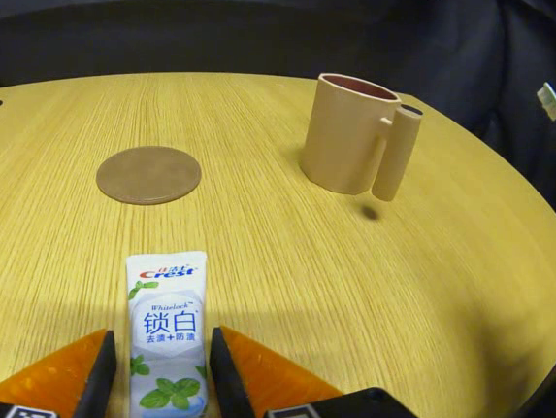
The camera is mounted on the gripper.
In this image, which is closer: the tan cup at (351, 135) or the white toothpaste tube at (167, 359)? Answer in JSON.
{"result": "white toothpaste tube"}

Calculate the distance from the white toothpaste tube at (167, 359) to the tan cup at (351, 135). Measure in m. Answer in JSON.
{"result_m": 0.217}

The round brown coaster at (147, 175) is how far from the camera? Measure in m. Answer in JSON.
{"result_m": 0.243}

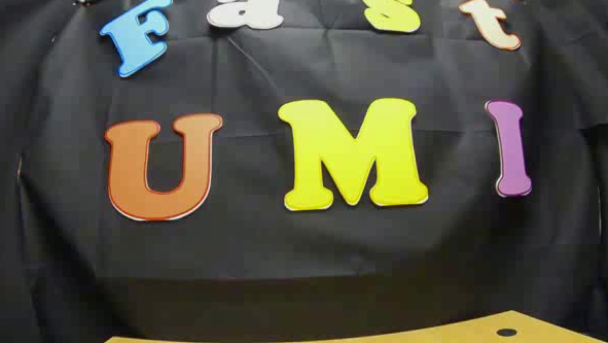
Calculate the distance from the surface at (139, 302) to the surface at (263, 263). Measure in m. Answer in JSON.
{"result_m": 0.298}

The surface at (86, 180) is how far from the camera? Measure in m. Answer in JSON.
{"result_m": 0.646}

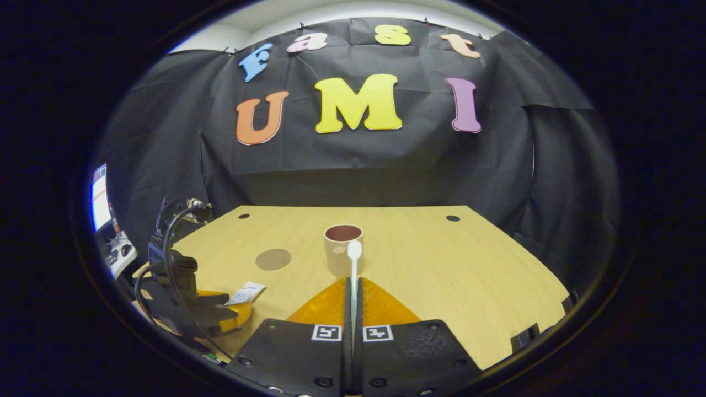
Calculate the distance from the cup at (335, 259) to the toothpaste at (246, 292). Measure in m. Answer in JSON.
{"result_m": 0.188}

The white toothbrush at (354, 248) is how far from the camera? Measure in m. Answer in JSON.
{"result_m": 0.154}

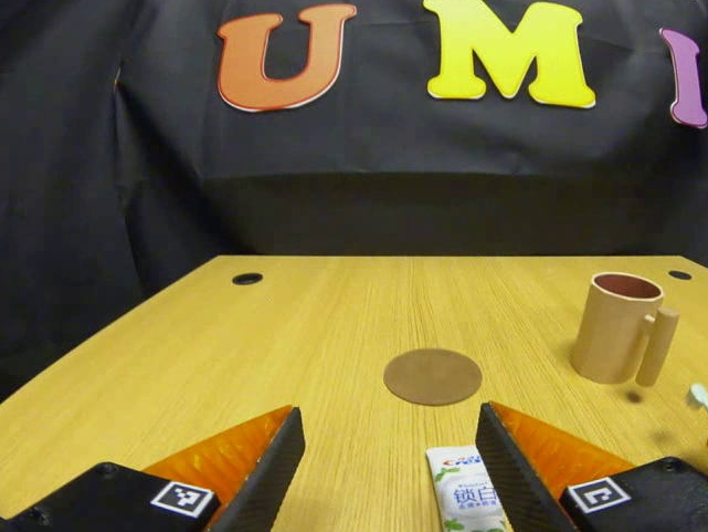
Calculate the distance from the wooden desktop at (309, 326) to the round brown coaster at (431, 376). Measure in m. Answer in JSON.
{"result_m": 0.162}

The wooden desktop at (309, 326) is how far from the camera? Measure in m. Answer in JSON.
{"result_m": 0.397}

